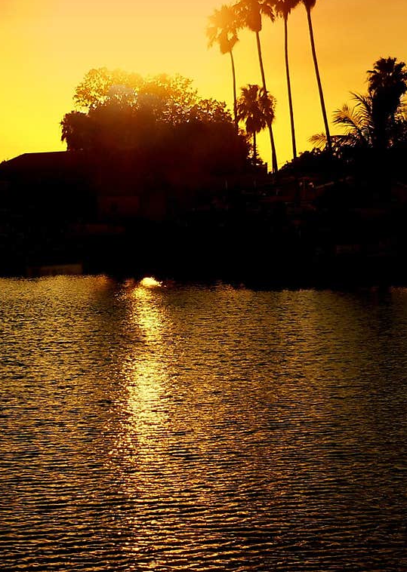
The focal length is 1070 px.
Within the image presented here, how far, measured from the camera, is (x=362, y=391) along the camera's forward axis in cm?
1761

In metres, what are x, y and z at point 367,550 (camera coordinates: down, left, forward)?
(2.32, -1.43, 9.40)

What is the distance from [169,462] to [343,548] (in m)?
3.78

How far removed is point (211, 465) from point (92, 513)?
7.60 ft

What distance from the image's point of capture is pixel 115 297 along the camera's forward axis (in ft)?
130

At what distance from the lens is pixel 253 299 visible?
3680cm

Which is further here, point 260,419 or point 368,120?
point 368,120

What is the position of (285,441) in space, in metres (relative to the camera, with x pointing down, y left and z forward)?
(2.02, -1.07, 13.92)

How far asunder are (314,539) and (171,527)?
1.40 m

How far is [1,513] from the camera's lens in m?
10.6

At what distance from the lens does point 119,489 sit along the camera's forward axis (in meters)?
11.6

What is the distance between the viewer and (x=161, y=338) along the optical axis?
85.3 ft

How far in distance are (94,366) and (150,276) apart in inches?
1294

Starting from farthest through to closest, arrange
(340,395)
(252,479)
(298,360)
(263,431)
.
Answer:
(298,360) > (340,395) > (263,431) > (252,479)

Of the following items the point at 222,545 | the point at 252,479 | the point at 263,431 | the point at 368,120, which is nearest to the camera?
the point at 222,545

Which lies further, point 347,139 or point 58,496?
point 347,139

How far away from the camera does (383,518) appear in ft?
33.9

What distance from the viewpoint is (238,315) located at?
31.3m

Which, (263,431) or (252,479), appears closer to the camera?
(252,479)

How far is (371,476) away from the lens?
12.0 meters

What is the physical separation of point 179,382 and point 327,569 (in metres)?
10.3

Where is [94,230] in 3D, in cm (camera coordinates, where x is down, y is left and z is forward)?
(-383, 752, 7380)

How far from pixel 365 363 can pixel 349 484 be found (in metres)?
9.35
